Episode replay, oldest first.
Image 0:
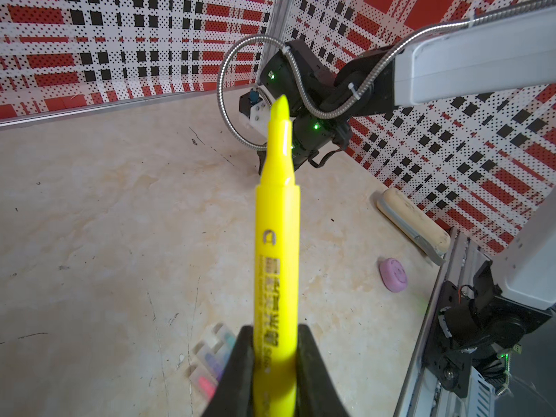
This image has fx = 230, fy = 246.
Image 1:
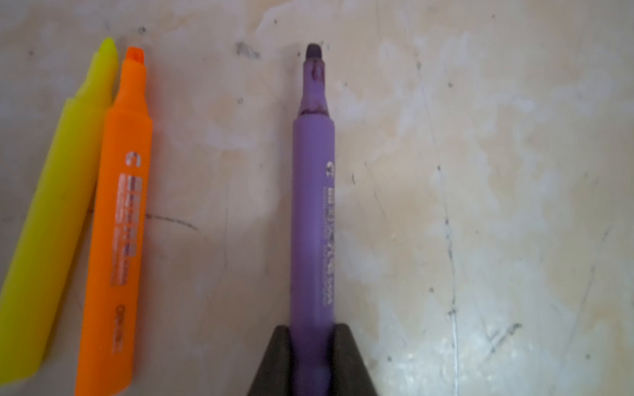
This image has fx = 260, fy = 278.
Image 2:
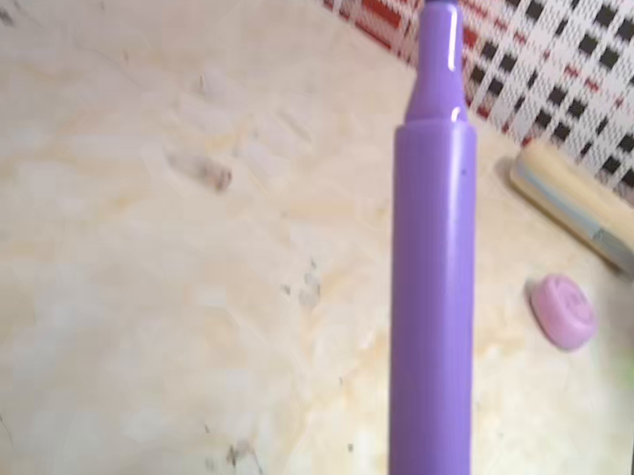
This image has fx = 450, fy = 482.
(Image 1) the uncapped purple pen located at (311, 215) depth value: 0.08 m.
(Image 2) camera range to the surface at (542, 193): 0.43 m.
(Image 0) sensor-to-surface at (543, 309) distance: 0.30 m.
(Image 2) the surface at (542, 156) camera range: 0.44 m.
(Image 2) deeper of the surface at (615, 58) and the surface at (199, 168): The surface at (615, 58).
